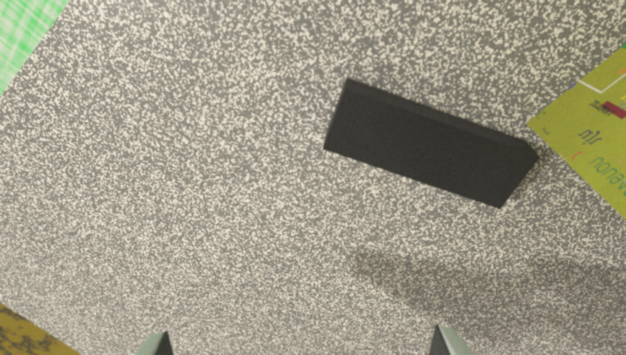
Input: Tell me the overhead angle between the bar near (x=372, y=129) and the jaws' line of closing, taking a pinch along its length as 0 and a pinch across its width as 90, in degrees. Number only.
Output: 17
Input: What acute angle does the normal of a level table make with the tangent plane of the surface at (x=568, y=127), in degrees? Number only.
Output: 0
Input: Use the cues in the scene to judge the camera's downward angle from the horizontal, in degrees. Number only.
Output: 58
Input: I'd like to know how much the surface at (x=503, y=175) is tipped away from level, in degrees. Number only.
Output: 0
